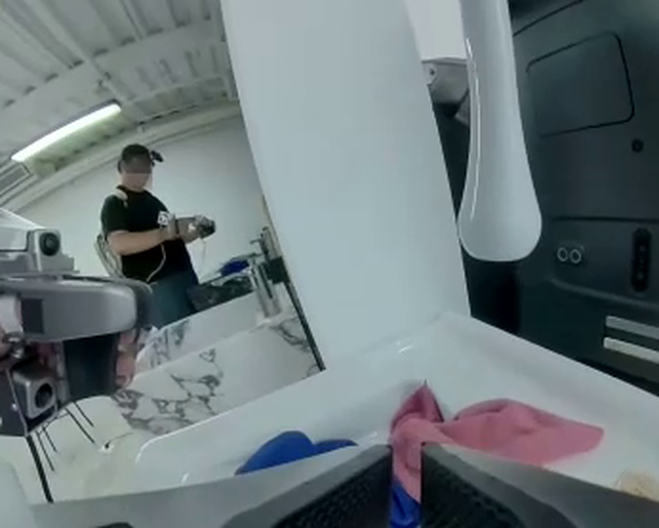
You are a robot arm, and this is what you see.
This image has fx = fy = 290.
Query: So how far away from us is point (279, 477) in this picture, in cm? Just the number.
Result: 7.4
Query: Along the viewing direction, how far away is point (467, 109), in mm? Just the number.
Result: 664
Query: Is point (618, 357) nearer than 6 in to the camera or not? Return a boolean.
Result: false
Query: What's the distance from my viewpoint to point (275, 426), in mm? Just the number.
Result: 308
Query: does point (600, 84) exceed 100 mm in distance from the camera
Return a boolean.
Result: true
